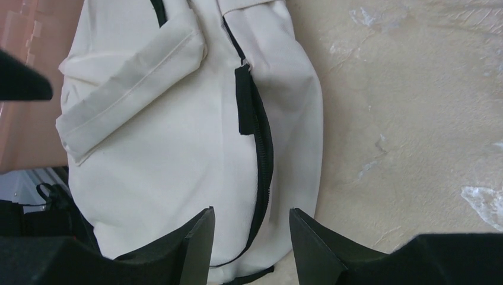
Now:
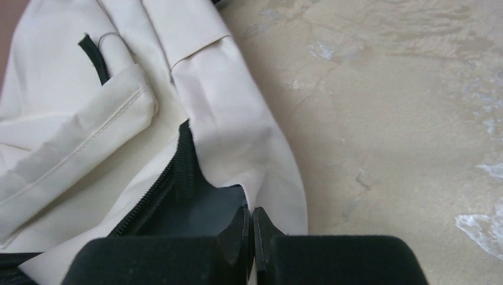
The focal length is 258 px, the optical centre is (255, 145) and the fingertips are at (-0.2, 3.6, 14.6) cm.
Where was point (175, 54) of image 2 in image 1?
[228, 4]
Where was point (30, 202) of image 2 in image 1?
[100, 128]
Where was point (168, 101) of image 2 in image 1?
[216, 46]
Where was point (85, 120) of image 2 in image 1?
[145, 59]
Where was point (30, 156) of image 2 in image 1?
[99, 88]
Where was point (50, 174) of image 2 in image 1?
[115, 106]
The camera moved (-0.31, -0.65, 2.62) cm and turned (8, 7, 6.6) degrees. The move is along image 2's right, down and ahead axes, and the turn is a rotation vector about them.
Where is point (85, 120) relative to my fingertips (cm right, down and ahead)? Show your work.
In image 1: (145, 59)
Lens distortion: small
Without the rotation = (145, 59) rotated by (-8, -7, -6.6) degrees = (102, 109)
Disparity in x = 102 - 85 = 17 px
Pixels from centre = 102 - 255 = -153 px
Depth = (focal length · move right - pixels from centre · move ahead) / disparity = (258 · (-0.31) - (-153) · 2.62) / 17 = (-79.98 - (-400.86)) / 17 = 320.88 / 17 = 18.9 cm
Right of the camera ≈ -12.6 cm
Down from the camera ≈ -1.9 cm
From the fingertips = (right, down, depth) - fingertips = (-12.6, -1.9, 18.9) - (-0.2, 3.6, 14.6) = (-12.4, -5.5, 4.3) cm
Between the fingers? no
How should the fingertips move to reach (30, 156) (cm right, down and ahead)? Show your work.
In image 1: (99, 88)
Lens distortion: small
Without the rotation = (99, 88) rotated by (-8, -7, -6.6) degrees = (52, 143)
Disparity in x = 52 - 30 = 22 px
Pixels from centre = 52 - 255 = -203 px
Depth = (focal length · move right - pixels from centre · move ahead) / disparity = (258 · (-0.31) - (-203) · 2.62) / 22 = (-79.98 - (-531.86)) / 22 = 451.88 / 22 = 20.5 cm
Right of the camera ≈ -18.2 cm
Down from the camera ≈ 0.8 cm
From the fingertips = (right, down, depth) - fingertips = (-18.2, 0.8, 20.5) - (-0.2, 3.6, 14.6) = (-18.0, -2.8, 5.9) cm
Between the fingers? no
